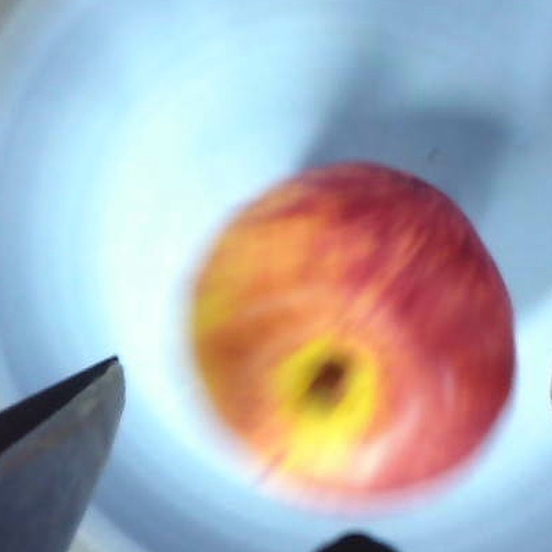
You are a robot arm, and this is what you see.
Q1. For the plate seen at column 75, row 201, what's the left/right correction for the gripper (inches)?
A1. left 3.2

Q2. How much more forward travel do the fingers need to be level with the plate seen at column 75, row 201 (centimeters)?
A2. 6.6

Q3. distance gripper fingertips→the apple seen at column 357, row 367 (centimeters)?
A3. 1.8

